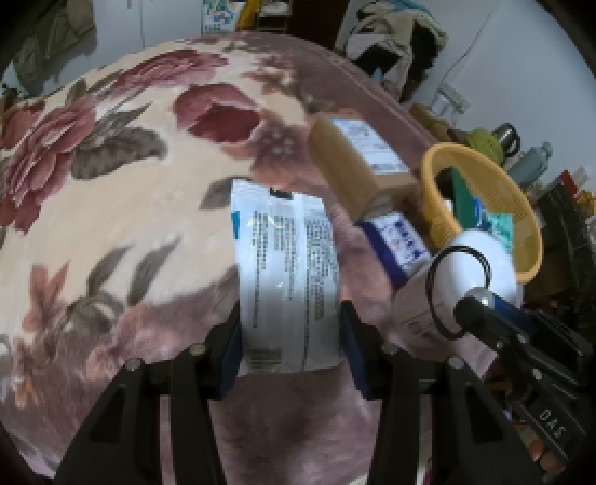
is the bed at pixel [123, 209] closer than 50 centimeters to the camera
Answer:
yes
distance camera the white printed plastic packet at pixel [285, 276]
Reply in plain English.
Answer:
The distance between the lens and the white printed plastic packet at pixel [285, 276] is 10.1 centimeters.
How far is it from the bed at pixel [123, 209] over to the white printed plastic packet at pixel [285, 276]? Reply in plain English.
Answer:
The Euclidean distance from the bed at pixel [123, 209] to the white printed plastic packet at pixel [285, 276] measures 30.6 centimeters.
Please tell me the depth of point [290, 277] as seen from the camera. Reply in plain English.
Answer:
Point [290, 277] appears at a camera distance of 10.1 centimeters.
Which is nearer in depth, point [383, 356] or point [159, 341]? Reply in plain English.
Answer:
Weighing point [383, 356] against point [159, 341] for camera distance, the nearer is point [383, 356].
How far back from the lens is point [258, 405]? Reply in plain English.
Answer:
The camera's distance to point [258, 405] comes out to 19.8 centimeters.
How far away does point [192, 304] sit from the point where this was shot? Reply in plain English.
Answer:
From the lens, point [192, 304] is about 24.1 centimeters away.
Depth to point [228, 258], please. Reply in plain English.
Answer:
The camera's distance to point [228, 258] comes out to 26.8 centimeters.
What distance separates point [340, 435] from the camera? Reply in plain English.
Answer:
The photo places point [340, 435] at a depth of 18.6 centimeters.
